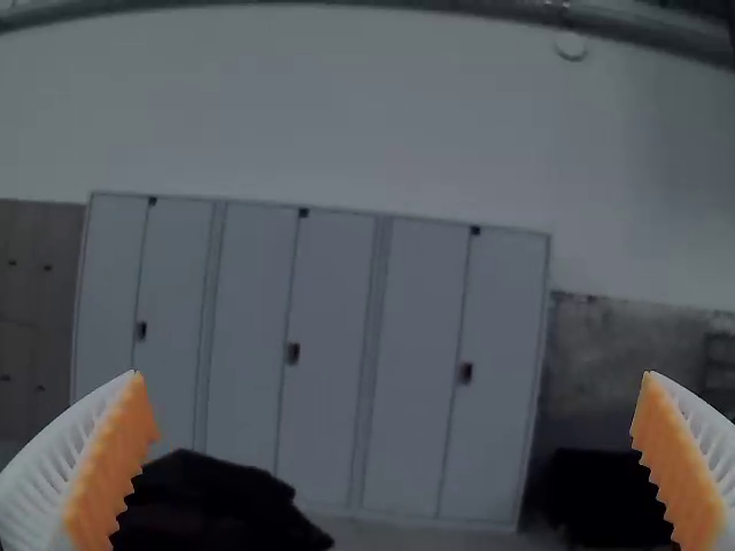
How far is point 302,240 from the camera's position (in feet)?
11.190

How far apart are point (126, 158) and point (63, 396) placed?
155.9 centimetres

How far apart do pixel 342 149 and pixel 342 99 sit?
12.10 inches

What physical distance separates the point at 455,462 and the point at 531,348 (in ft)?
2.483

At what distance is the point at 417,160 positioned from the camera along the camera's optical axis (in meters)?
3.477

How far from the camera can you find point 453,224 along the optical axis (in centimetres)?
338.5

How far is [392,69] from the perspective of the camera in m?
3.493

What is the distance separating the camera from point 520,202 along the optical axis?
3.470m

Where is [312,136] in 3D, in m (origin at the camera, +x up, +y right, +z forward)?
(0.856, -0.499, 3.487)

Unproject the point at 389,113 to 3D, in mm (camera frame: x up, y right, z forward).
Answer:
(986, -62, 3485)

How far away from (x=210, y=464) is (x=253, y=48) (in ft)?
9.959

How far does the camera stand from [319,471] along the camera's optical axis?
340.7 cm

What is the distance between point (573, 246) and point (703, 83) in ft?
4.791

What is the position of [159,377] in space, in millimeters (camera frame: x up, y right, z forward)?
(-529, -1416, 3438)

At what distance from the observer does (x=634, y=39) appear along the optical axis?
3.449 m

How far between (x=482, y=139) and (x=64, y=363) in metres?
2.907

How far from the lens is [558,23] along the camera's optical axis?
346.0 centimetres

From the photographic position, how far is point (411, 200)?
3475 mm
